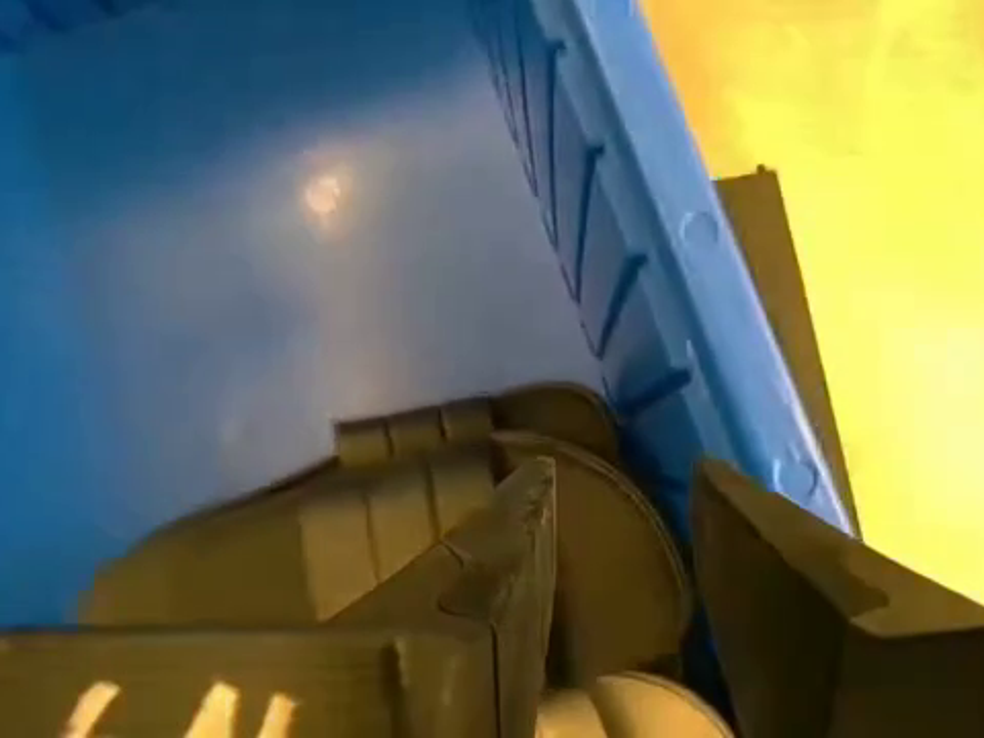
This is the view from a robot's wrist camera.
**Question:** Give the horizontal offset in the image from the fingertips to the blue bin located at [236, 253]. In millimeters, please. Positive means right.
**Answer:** -192

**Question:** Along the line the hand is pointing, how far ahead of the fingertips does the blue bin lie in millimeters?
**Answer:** 266

